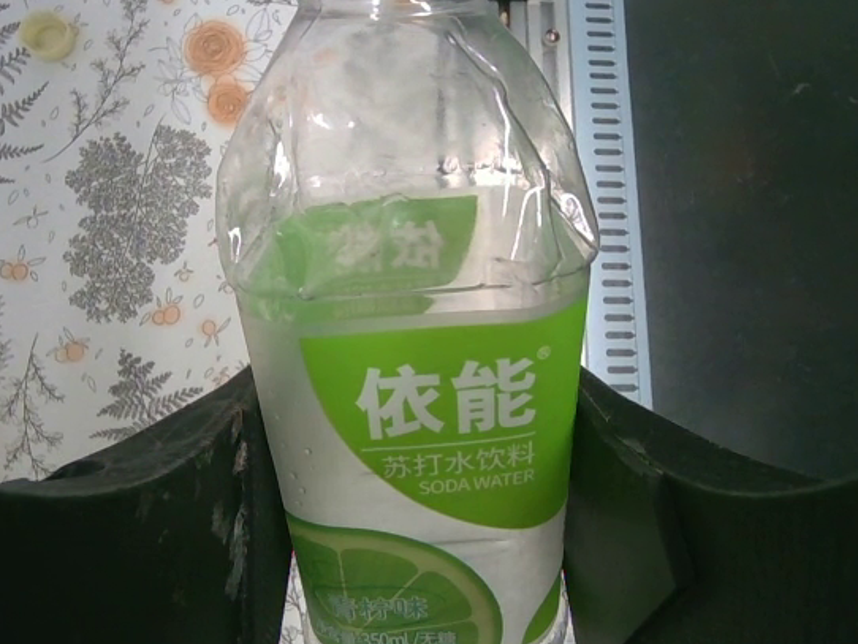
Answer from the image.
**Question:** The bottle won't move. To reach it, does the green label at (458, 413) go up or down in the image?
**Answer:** Up.

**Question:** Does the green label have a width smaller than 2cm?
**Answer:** No.

